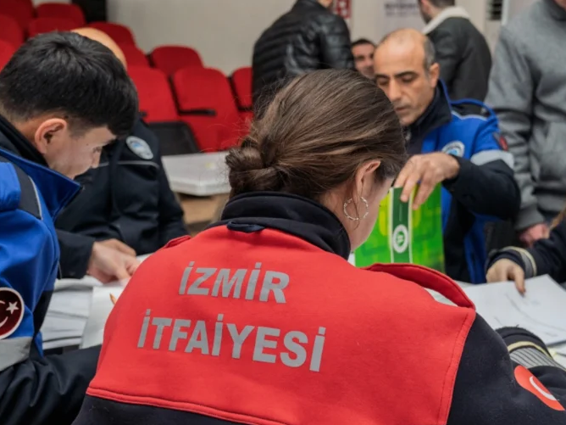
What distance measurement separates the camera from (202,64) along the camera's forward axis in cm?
699

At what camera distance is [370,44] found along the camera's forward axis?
5.21 metres

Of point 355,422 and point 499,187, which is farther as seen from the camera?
point 499,187

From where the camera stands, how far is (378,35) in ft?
21.8

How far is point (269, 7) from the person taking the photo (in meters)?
7.36

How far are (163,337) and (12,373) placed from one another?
16.6 inches

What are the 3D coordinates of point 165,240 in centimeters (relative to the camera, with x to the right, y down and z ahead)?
(-34, 8, 234)

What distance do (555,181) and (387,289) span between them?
5.65 ft

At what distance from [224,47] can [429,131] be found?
5.94 meters

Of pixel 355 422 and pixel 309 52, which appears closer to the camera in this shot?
pixel 355 422

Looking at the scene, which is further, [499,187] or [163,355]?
[499,187]

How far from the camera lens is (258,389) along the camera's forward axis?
73cm

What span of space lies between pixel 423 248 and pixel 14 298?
916mm

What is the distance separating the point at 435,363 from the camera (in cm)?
71

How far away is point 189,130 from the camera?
439 centimetres

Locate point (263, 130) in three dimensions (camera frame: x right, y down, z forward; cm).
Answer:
(-2, -10, 95)

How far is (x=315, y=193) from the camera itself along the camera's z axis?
0.91 m

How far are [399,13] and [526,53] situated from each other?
4.20 meters

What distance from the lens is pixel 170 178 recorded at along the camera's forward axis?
3.07 metres

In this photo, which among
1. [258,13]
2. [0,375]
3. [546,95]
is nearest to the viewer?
[0,375]

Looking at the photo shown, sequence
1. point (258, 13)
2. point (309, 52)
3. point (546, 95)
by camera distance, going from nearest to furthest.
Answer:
point (546, 95) < point (309, 52) < point (258, 13)

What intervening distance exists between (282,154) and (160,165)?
1.46 m

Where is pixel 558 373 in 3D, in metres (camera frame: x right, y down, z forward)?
(0.35, 0.21, 0.97)
